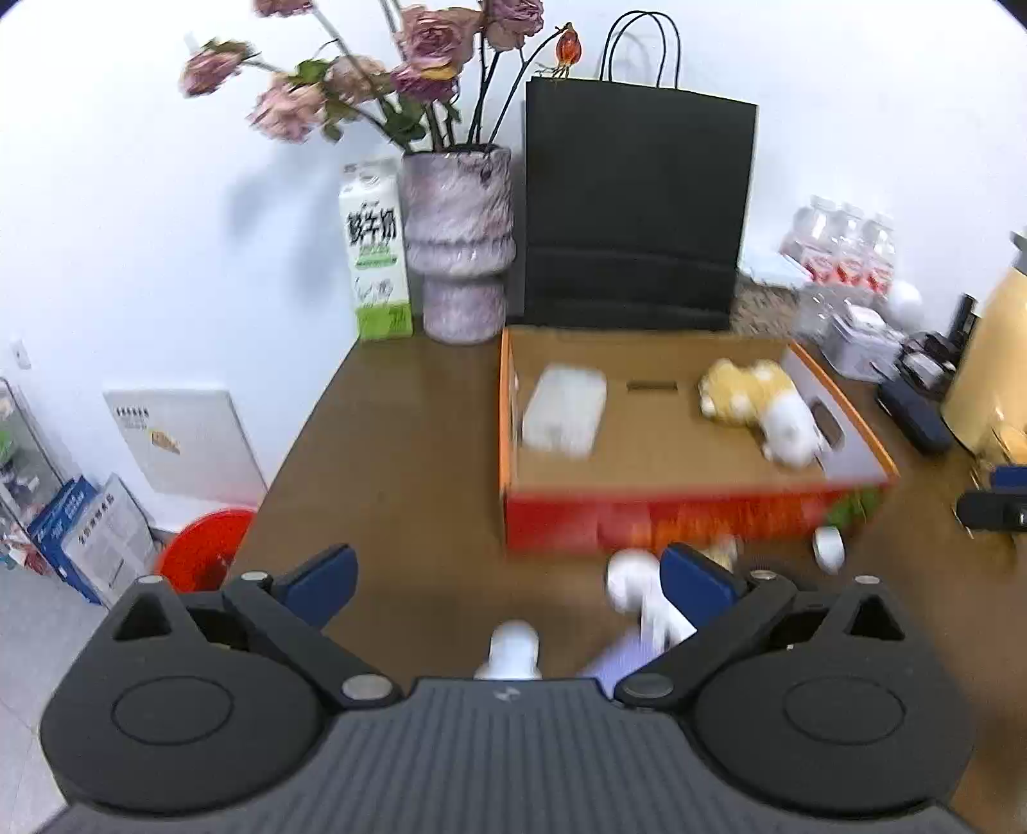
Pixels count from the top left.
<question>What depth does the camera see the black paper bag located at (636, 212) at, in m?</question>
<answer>0.481m</answer>
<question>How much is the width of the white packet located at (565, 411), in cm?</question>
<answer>6.9cm</answer>
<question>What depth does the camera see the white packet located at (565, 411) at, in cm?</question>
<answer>43.2cm</answer>
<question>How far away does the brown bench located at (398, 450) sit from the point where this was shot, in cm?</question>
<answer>44.3cm</answer>
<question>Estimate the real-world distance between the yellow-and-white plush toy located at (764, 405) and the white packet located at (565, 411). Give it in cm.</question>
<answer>20.1cm</answer>
